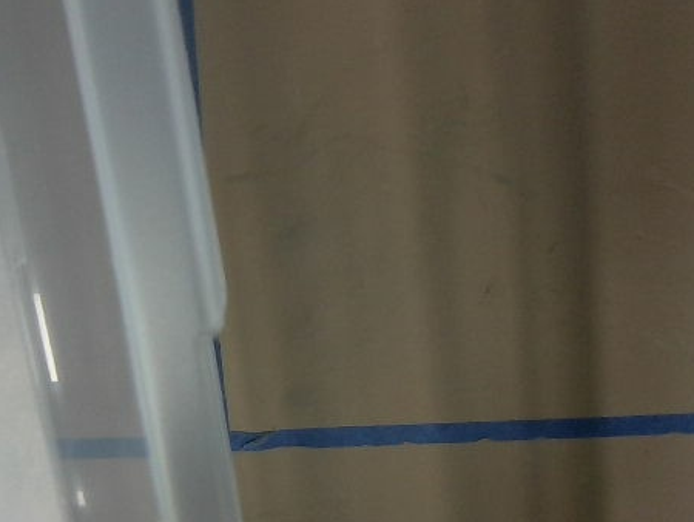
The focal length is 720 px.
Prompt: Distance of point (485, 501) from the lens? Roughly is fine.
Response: Approximately 33 cm

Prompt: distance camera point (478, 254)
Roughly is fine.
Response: Approximately 31 cm

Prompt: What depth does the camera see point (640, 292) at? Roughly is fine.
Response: Approximately 31 cm

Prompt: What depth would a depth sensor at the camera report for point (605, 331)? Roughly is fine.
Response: Approximately 32 cm

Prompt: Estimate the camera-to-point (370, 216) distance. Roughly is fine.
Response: Approximately 31 cm

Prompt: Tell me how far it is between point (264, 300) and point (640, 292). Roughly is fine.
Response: Approximately 16 cm

